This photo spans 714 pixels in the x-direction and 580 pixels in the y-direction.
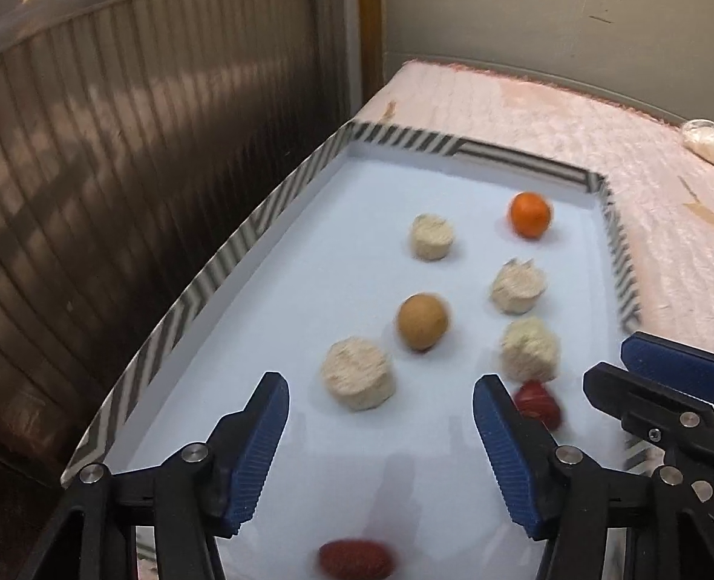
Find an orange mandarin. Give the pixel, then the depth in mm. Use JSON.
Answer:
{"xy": [531, 214], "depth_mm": 225}

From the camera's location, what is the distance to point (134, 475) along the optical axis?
72 millimetres

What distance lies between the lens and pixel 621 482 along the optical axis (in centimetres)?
6.2

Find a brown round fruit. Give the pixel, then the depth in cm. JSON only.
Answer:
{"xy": [422, 322], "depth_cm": 17.2}

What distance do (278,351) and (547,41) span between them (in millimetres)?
799

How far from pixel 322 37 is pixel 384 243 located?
0.515 meters

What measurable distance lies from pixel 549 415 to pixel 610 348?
0.237 ft

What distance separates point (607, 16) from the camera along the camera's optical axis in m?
0.473

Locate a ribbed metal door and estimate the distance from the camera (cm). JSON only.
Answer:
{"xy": [82, 152], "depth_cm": 22.2}

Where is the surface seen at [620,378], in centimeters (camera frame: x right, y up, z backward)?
(8.8, -3.0, -10.0)

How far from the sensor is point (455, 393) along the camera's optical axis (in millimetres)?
169

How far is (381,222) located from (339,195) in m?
0.046

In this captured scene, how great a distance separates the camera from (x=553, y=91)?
499mm

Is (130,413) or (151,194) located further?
(151,194)

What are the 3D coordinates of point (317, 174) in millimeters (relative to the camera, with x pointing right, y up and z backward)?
(-30, 87, -272)

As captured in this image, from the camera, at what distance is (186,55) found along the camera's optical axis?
0.963 ft

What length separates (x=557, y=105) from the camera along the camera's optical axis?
45.0 cm

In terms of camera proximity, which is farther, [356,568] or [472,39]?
[472,39]

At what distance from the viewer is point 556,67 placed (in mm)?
607

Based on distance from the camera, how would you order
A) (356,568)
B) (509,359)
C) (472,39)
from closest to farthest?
(356,568), (509,359), (472,39)
